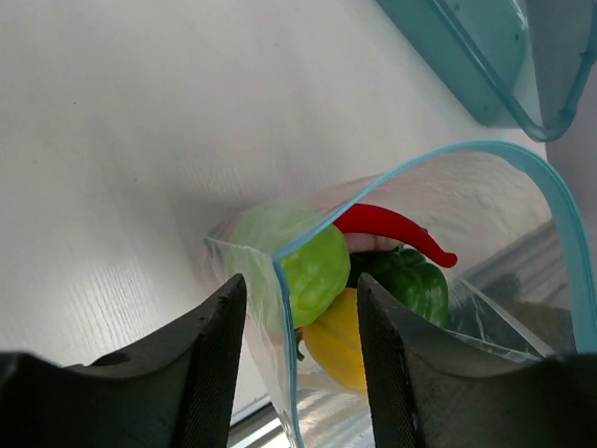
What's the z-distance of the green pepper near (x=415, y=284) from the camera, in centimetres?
approximately 26.0 centimetres

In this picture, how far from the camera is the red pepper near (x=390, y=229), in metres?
approximately 0.267 metres

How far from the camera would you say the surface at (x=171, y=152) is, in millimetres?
approximately 341 millimetres

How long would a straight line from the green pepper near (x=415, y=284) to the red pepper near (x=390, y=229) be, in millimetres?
approximately 39 millimetres

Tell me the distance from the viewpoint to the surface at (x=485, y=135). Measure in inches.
approximately 21.8 inches

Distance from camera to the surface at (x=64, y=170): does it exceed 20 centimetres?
yes

